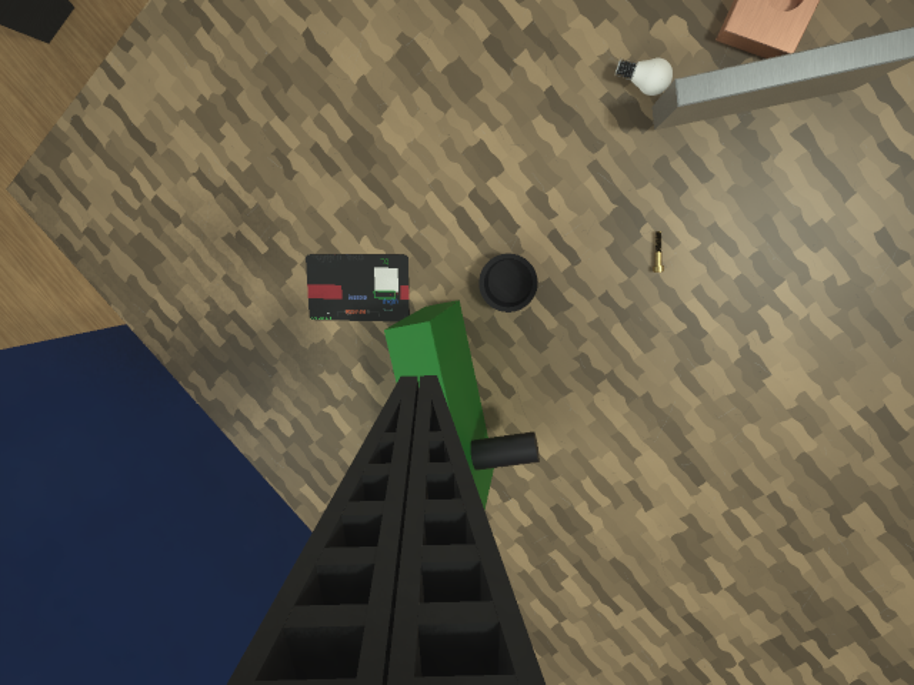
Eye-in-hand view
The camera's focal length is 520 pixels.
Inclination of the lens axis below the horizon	75°
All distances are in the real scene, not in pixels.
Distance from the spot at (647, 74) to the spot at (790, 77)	9 cm
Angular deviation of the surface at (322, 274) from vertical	90°
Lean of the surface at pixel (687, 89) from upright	90°
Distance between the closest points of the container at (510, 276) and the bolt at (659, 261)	8 cm
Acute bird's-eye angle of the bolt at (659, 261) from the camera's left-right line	86°
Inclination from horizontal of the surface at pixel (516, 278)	0°
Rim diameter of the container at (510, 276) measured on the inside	4 cm
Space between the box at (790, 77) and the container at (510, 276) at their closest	12 cm
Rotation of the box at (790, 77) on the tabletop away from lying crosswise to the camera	10°
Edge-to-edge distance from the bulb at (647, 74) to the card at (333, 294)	19 cm
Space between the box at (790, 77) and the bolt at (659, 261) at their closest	7 cm
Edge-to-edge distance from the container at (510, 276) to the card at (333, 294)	6 cm
